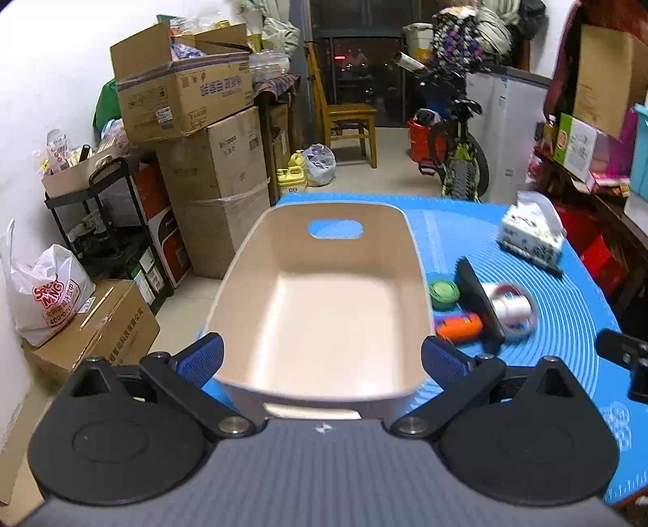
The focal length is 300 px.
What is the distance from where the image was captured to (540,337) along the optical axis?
1.135 ft

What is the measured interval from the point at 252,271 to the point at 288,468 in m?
0.348

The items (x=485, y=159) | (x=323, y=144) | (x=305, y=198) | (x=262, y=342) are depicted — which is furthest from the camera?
(x=323, y=144)

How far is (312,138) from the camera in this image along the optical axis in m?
2.130

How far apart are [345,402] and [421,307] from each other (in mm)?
128

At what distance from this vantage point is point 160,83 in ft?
2.143

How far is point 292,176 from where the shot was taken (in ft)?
5.070

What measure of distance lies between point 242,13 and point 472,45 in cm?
152.1

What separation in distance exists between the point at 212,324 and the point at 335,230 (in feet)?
1.229

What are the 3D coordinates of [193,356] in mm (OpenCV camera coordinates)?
(-51, 36, 106)

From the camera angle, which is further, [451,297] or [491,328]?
[451,297]

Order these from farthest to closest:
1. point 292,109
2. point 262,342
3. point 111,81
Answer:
1. point 292,109
2. point 111,81
3. point 262,342

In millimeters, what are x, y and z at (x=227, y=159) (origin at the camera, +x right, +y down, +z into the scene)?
(-337, -361, 963)

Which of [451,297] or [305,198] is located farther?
[305,198]

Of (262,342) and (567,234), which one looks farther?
(567,234)

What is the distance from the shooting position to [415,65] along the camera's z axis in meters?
1.167

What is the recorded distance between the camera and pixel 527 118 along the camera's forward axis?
1.132 metres

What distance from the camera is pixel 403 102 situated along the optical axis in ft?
9.186

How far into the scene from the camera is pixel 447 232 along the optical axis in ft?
1.872

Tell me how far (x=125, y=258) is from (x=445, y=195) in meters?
1.139

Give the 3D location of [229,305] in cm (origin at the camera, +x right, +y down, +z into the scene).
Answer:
(-10.3, 4.3, 31.0)

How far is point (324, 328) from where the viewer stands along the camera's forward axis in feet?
1.310

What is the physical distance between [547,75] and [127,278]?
2.620m
